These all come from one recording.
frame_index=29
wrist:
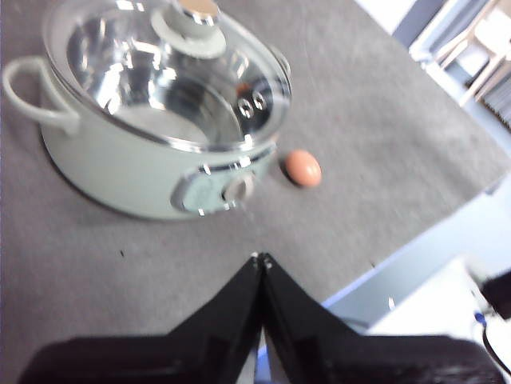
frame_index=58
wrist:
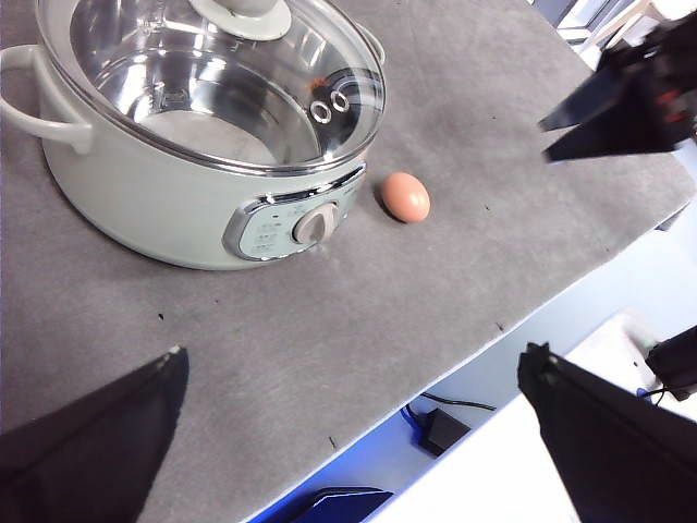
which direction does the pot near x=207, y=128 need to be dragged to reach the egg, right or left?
right

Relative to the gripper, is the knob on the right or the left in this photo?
left

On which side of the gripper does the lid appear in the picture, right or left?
left

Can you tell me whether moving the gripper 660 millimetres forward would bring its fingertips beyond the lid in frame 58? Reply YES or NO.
YES

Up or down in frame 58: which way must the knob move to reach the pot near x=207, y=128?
up

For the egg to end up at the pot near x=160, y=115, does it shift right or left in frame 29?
left

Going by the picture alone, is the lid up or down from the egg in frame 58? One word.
up

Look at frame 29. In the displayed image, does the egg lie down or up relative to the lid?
down

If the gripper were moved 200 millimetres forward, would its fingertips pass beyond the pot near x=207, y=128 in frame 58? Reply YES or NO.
NO

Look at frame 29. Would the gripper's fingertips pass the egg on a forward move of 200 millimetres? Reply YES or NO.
NO

